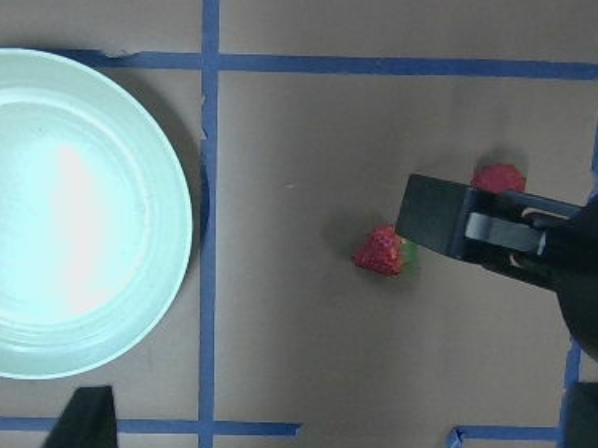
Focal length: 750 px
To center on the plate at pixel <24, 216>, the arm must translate left.
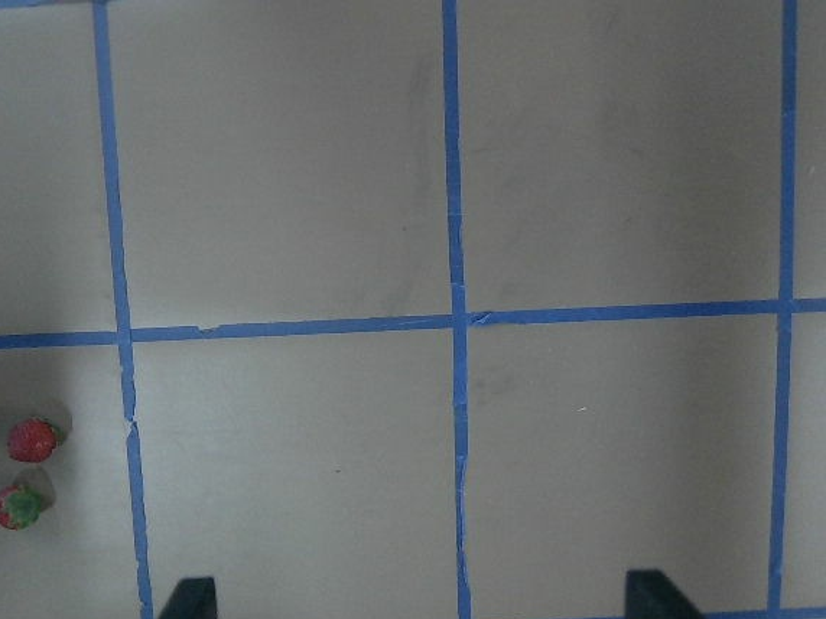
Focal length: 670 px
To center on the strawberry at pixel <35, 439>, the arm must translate left.
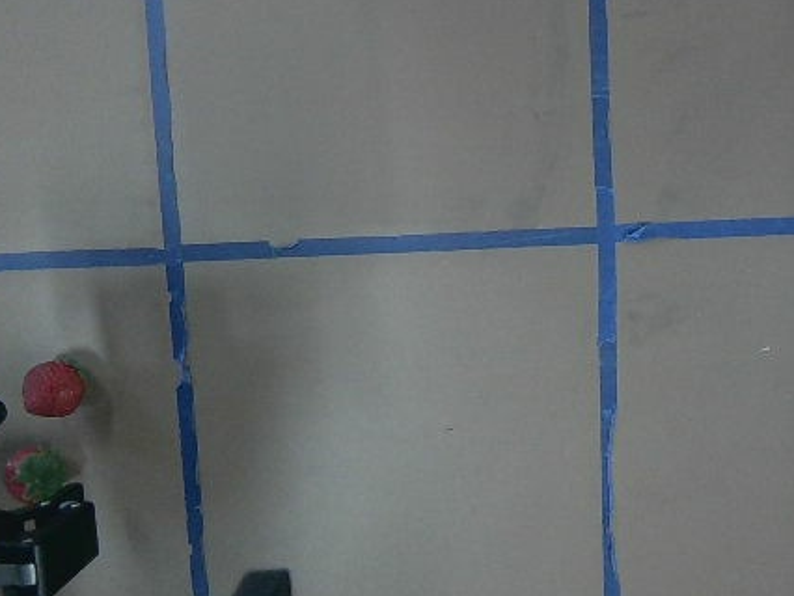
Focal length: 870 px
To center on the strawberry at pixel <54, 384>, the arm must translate left.
